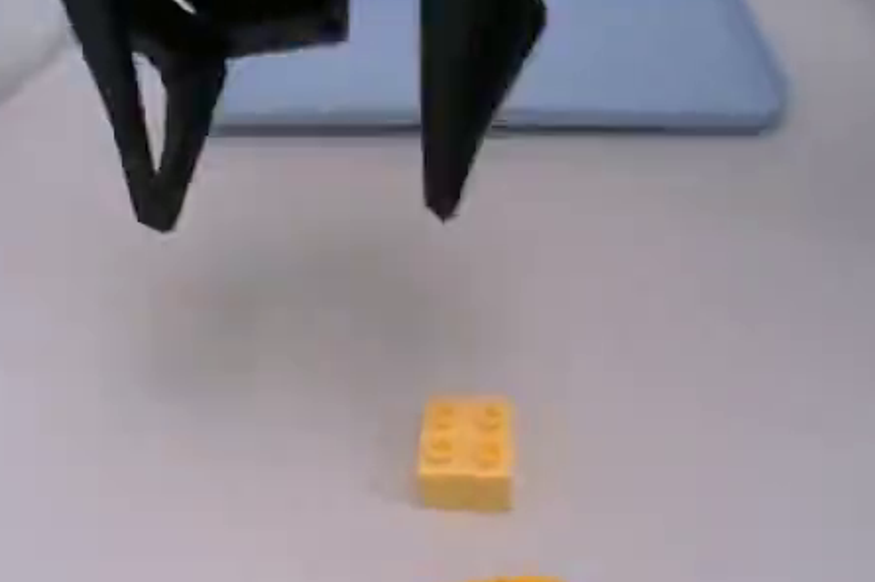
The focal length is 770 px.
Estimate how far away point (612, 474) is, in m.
0.273
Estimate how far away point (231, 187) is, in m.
0.440
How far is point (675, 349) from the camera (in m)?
0.319
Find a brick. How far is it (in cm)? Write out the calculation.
Location: (465, 455)
Endpoints: (465, 398), (465, 510)
Span in pixels = 510 − 398 = 112 px
Actual span ≈ 4.0 cm
Depth = focal length × actual span / span in pixels = 770 × 4.0 / 112 = 27.5 cm
